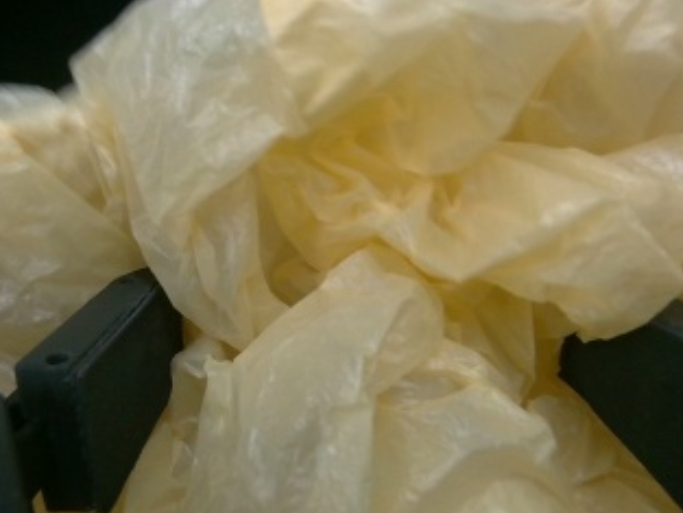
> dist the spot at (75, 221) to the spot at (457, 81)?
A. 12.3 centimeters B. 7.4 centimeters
B.
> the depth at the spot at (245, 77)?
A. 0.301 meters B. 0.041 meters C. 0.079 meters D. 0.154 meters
C.
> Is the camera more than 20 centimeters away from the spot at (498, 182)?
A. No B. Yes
A.
